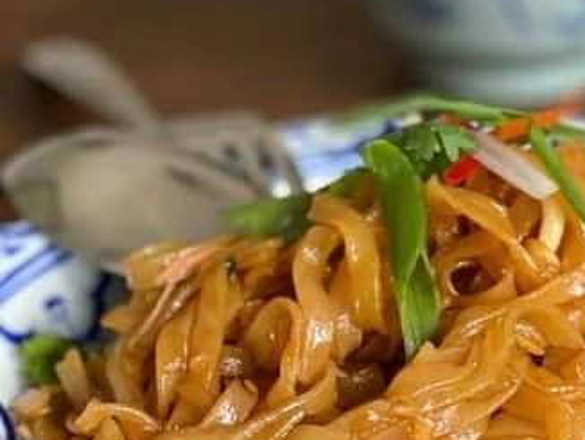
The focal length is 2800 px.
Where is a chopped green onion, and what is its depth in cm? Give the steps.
Location: (406, 241)
Edge pixels: (384, 137), (419, 349)
Size in pixels = sqrt((419 - 384)^2 + (349 - 137)^2) = 215 px
Physical size: about 4.1 cm
Distance from the camera = focal length * physical size / size in pixels = 2800 * 4.1 / 215 = 53.4 cm
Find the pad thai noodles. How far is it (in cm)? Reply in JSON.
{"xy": [460, 365], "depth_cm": 52.7}
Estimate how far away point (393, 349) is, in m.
0.543
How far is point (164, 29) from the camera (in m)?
0.842
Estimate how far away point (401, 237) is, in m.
0.533
